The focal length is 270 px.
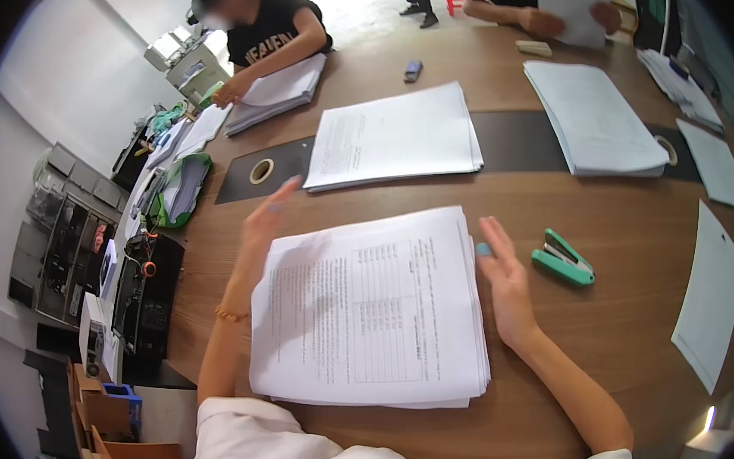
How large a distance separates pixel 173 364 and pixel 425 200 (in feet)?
2.127

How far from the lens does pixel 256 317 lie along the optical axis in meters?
0.355

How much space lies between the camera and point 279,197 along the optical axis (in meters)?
0.322

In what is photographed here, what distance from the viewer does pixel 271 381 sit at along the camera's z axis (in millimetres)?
299

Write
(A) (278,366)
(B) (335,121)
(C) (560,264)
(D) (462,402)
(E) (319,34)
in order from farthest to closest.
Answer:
(E) (319,34) → (B) (335,121) → (A) (278,366) → (C) (560,264) → (D) (462,402)

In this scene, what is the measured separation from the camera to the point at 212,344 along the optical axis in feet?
0.933

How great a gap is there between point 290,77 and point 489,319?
0.765 meters

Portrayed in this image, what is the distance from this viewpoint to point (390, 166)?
44.0cm

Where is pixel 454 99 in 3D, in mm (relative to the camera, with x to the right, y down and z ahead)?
(164, -248, 444)

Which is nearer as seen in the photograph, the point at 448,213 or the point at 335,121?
the point at 448,213

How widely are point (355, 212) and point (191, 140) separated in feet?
2.925

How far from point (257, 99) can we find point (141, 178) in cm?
102.2

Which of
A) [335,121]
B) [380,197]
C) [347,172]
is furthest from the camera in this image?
[335,121]

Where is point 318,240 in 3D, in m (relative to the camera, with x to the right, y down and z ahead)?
(-0.069, 0.016, 0.377)

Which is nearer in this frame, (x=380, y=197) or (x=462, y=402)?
(x=462, y=402)

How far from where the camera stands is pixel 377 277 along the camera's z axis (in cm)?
31.2

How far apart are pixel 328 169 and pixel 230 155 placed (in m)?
0.393

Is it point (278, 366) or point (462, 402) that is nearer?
point (462, 402)

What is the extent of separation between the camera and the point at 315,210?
456 mm

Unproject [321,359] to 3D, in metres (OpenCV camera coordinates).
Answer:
(-0.055, 0.155, 0.290)

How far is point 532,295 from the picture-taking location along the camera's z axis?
10.71 inches

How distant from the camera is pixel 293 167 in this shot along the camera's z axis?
555 millimetres

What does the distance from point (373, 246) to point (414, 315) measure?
0.331 ft
